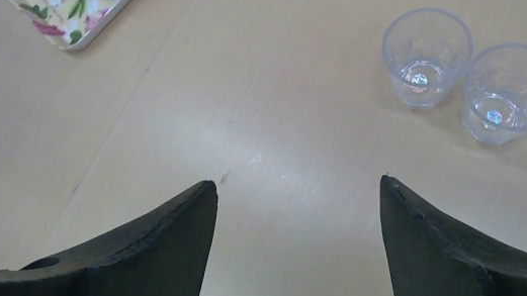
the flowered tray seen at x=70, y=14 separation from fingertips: 0.44 m
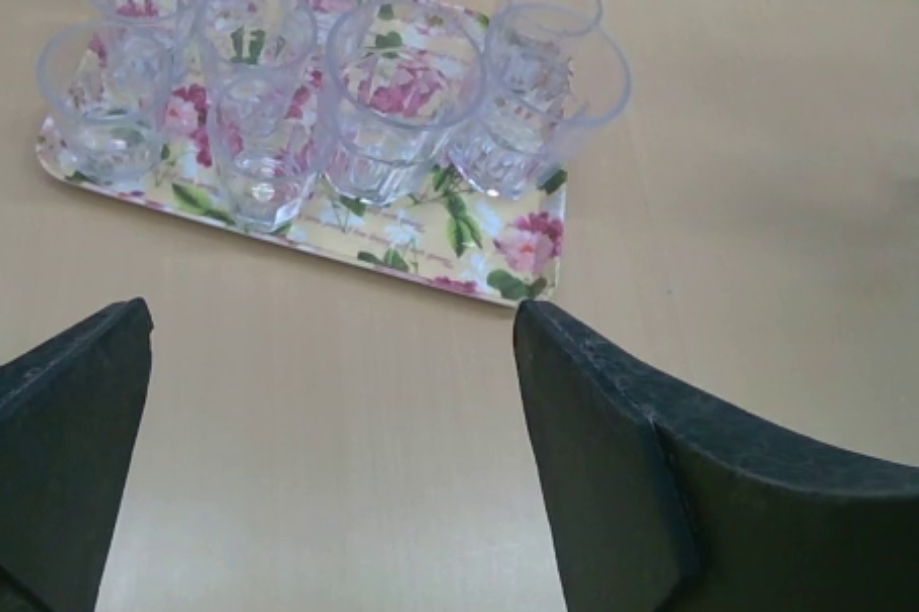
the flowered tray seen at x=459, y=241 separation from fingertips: 0.31 m
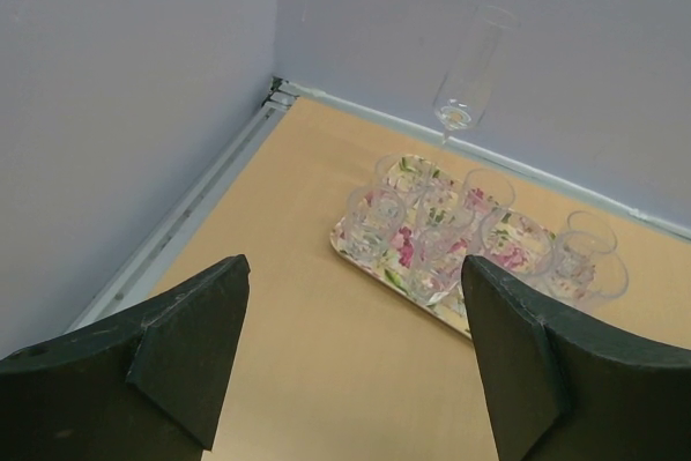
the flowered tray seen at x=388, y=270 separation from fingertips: 0.37 m
